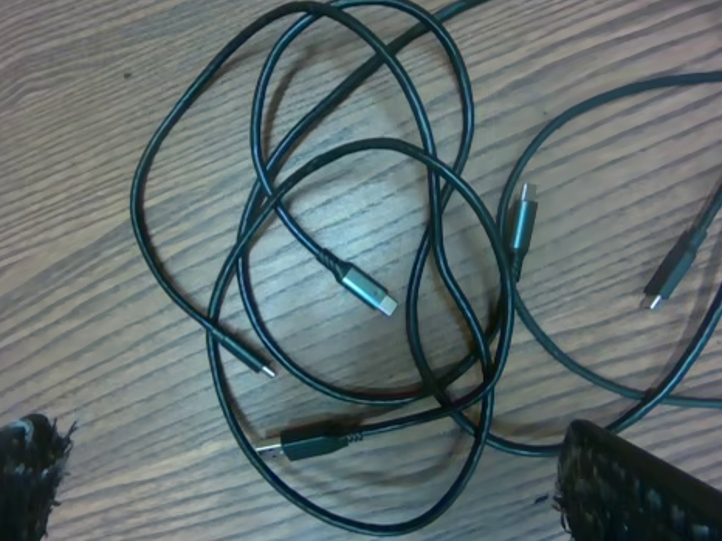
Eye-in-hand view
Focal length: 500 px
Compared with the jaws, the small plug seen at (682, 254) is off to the right.
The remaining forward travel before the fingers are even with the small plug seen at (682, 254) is 5.0 in.
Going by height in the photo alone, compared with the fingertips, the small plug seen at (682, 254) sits higher.
